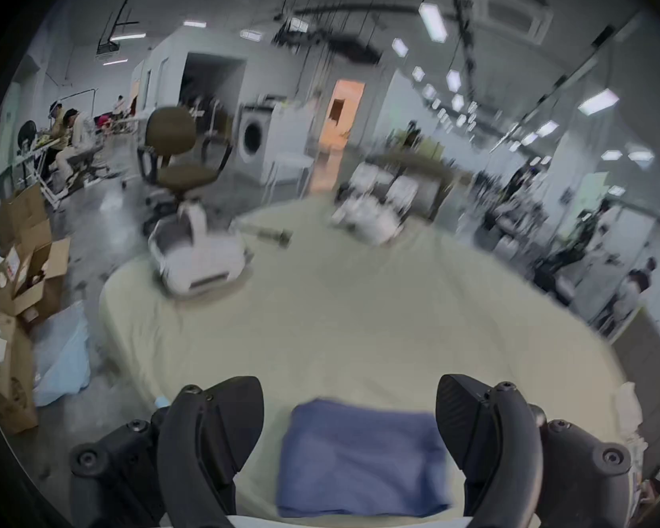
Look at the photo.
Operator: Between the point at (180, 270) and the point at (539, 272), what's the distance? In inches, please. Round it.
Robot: 125 inches
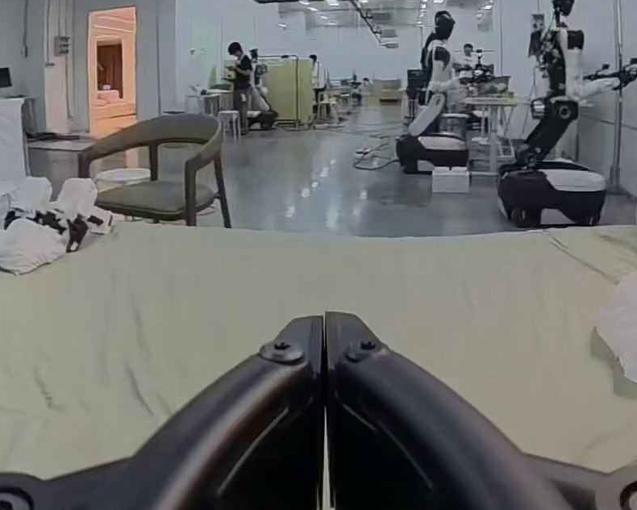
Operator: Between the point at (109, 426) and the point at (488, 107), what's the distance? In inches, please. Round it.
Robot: 167 inches
